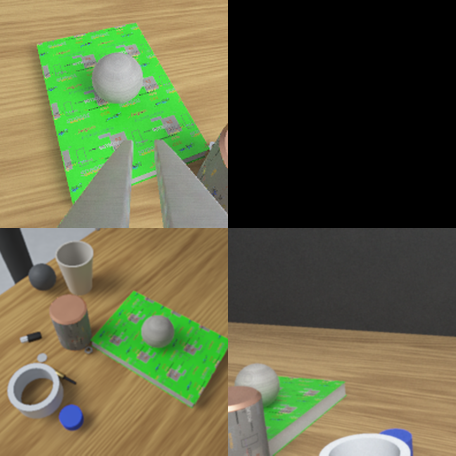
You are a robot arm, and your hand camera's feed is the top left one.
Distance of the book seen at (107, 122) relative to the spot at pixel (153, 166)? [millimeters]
About 79 mm.
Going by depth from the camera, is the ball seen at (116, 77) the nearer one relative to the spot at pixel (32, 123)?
Yes.
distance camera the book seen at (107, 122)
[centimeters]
About 36.9 cm.
